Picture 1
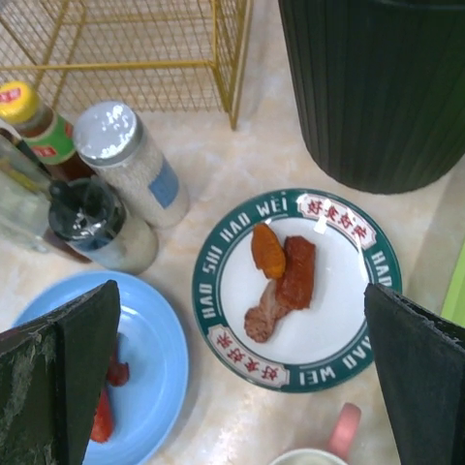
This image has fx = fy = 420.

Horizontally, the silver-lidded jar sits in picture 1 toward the left.
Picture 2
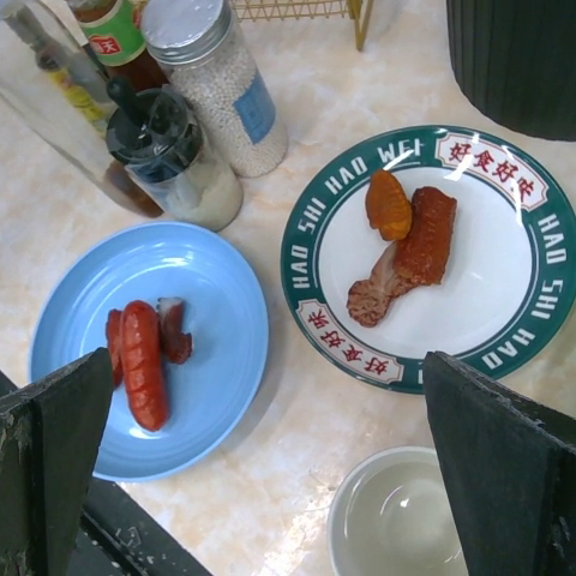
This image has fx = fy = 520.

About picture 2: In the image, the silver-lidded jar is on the left.
